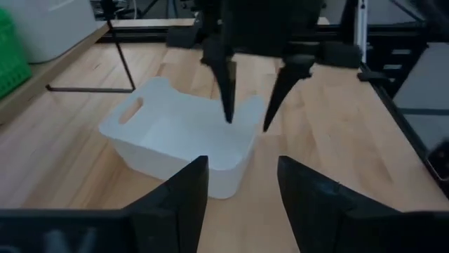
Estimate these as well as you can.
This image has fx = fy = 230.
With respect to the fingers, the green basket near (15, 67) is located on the left.
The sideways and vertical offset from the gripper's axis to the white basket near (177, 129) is 10 centimetres to the left and 8 centimetres down.
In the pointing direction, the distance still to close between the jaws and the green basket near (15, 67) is 15 centimetres.
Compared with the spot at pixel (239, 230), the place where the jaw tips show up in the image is higher.
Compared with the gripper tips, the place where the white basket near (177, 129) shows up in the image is higher.
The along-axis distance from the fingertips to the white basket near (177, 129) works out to 27 centimetres.
